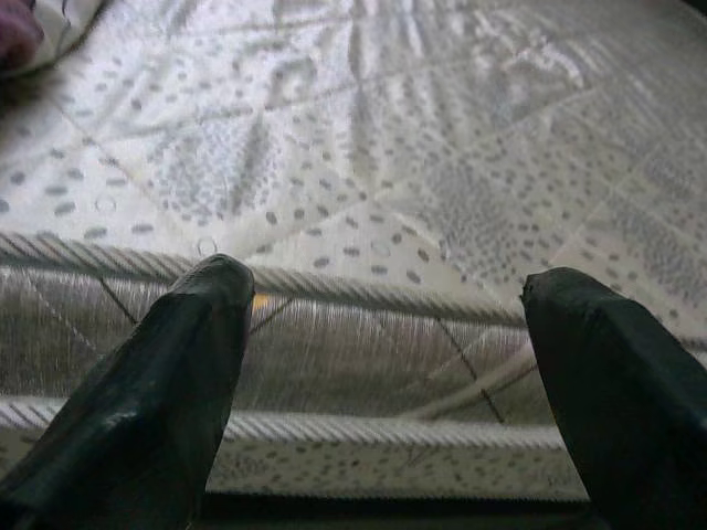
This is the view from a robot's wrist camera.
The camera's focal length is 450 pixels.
Seen from the camera, pixel (59,73) lies at a depth of 256 mm.
Seen from the camera, pixel (66,315) lies at a depth of 178 mm.
Seen from the camera, pixel (644,115) lies at a depth of 530 mm.
